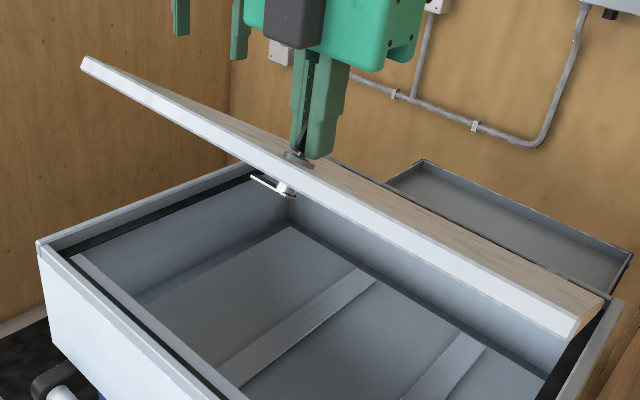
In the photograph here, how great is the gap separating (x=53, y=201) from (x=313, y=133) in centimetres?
146.1

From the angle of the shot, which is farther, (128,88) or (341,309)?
(341,309)

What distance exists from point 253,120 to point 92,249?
1.408 metres

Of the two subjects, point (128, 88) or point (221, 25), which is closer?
point (128, 88)

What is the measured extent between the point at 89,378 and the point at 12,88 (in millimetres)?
1080

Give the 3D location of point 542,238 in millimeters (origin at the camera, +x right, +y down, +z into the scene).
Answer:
(396, 68, 972)

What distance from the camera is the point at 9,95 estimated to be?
1384mm

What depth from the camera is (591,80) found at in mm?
1205

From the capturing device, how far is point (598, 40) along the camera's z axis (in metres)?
1.170

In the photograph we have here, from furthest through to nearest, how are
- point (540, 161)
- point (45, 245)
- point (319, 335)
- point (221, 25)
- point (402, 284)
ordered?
point (221, 25), point (540, 161), point (402, 284), point (319, 335), point (45, 245)

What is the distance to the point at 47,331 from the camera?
5.420ft

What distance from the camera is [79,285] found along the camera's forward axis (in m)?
0.499

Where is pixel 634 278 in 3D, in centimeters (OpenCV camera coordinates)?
(74.2, 18.5, 129.0)

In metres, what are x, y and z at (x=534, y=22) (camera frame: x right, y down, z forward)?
(0.487, -0.403, 1.240)

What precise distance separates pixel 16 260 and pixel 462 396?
1.449m

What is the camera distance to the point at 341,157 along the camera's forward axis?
1.750 m

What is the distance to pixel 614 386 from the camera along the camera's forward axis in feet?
3.574

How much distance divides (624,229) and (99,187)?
58.10 inches

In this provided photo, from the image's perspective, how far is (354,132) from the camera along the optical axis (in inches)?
66.19

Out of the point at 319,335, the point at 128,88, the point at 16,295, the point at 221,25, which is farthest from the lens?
the point at 221,25

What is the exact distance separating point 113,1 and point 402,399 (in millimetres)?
1348

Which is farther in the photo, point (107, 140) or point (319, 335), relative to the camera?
point (107, 140)

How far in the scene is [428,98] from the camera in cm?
147.8
